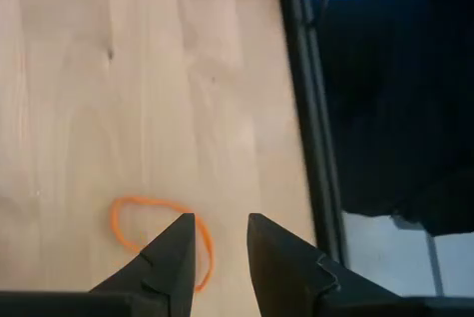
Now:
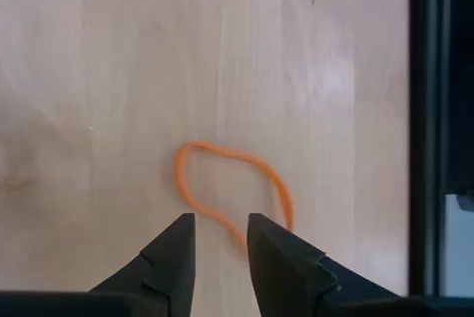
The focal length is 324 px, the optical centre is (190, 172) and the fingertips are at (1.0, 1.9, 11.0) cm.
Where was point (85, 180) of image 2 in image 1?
[34, 235]
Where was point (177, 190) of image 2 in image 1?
[113, 236]
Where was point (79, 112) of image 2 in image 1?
[27, 181]
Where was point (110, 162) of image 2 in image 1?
[55, 219]
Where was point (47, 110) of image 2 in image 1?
[0, 182]
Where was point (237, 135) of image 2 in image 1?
[160, 187]
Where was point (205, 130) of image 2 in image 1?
[133, 186]
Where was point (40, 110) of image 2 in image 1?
out of view
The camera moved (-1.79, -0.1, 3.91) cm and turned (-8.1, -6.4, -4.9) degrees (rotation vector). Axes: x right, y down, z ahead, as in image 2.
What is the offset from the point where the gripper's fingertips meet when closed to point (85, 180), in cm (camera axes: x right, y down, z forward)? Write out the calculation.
Same point in image 1: (34, 235)
Lens distortion: small
Corrected for the turn = (34, 235) rotated by (8.1, 6.4, 4.9) degrees = (76, 175)
Parallax in x = 76 - 85 = -9 px, too small to triangulate
Estimated depth ≈ 13.0 cm
Right of the camera = (x - centre x) · depth / focal length = (85 - 190) · 13.0 / 324 = -4.2 cm
Down from the camera = (y - centre y) · depth / focal length = (180 - 172) · 13.0 / 324 = 0.3 cm
From the fingertips = (right, down, depth) - fingertips = (-4.2, 0.3, 13.0) - (1.0, 1.9, 11.0) = (-5.2, -1.6, 2.0) cm
Between the fingers? no
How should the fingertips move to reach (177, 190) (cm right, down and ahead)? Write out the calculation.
Same point in image 1: (113, 236)
Lens distortion: small
Corrected for the turn = (113, 236) rotated by (8.1, 6.4, 4.9) degrees = (148, 184)
Parallax in x = 148 - 177 = -29 px
Pixels from centre = 148 - 190 = -42 px
Depth = (focal length · move right - pixels from centre · move ahead) / parallax = (324 · (-1.79) - (-42) · 3.91) / (-29) = (-579.96 - (-164.22)) / (-29) = -415.74 / (-29) = 14.3 cm
Right of the camera = (x - centre x) · depth / focal length = (177 - 190) · 14.3 / 324 = -0.6 cm
Down from the camera = (y - centre y) · depth / focal length = (190 - 172) · 14.3 / 324 = 0.8 cm
From the fingertips = (right, down, depth) - fingertips = (-0.6, 0.8, 14.3) - (1.0, 1.9, 11.0) = (-1.6, -1.1, 3.3) cm
Between the fingers? no
